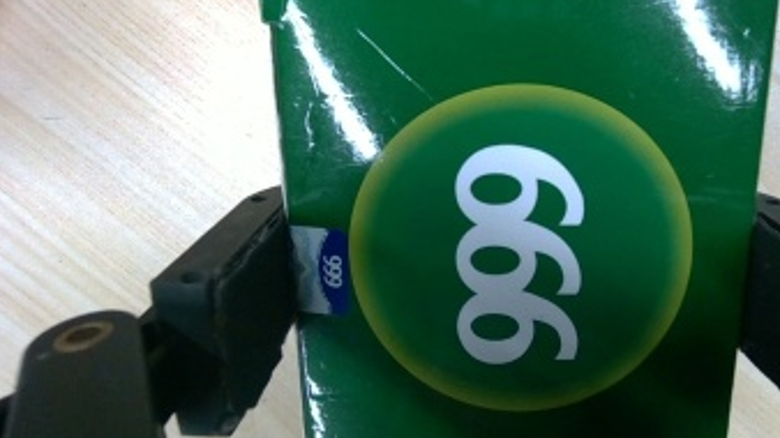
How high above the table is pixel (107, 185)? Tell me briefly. Relative to the table, the height of pixel (107, 185) is 0 mm.
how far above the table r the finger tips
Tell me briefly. The tool tip's height over the table is 43 mm.
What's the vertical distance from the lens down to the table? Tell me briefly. The lens's height over the table is 152 mm.
